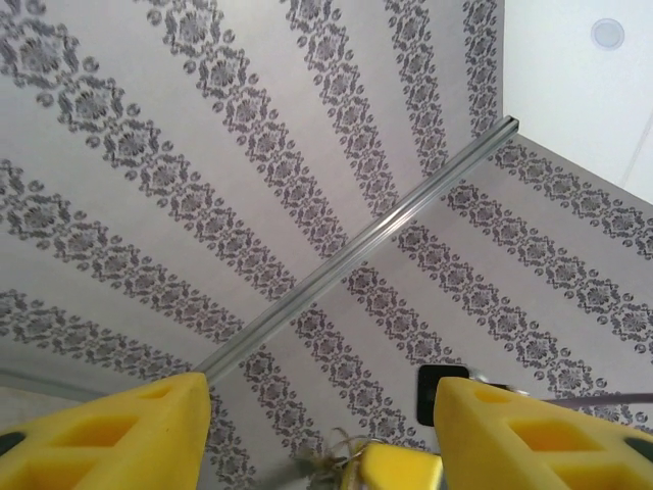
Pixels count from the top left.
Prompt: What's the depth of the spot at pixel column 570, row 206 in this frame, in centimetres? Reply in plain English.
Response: By my estimate, the spot at pixel column 570, row 206 is 73.2 centimeters from the camera.

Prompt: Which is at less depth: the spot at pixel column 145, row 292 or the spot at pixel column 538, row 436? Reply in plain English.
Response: Comparing how far the spot at pixel column 145, row 292 and the spot at pixel column 538, row 436 are from the camera, the nearer is the spot at pixel column 538, row 436.

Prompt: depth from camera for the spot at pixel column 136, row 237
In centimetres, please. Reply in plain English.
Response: Relative to the camera, the spot at pixel column 136, row 237 sits at a depth of 54.5 centimeters.

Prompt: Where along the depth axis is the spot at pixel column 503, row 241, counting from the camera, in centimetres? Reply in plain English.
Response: The spot at pixel column 503, row 241 lies at roughly 74.7 centimeters from the camera.

